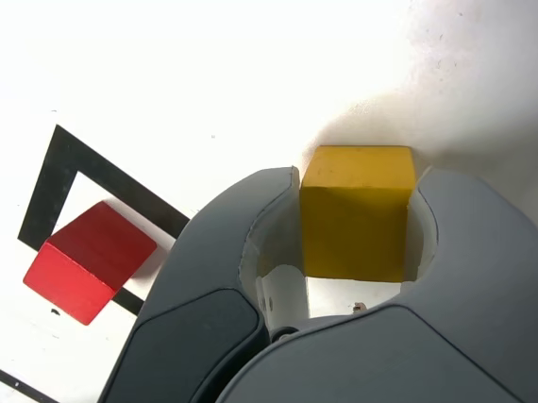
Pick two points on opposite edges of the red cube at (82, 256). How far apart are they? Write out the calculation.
Real size ≈ 4.0 cm
Opposite edges: (56, 233), (119, 288)
Apparent size = √((119 - 56)² + (288 - 233)²) = 84 px
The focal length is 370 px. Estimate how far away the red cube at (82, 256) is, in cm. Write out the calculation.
Distance from the camera = focal length × real size / apparent size = 370 × 4.0 / 84 = 17.6 cm
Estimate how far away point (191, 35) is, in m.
0.151
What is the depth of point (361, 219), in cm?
11.6
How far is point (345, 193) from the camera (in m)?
0.115
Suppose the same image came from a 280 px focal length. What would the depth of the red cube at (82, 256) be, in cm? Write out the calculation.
Distance from the camera = focal length × real size / apparent size = 280 × 4.0 / 84 = 13.3 cm
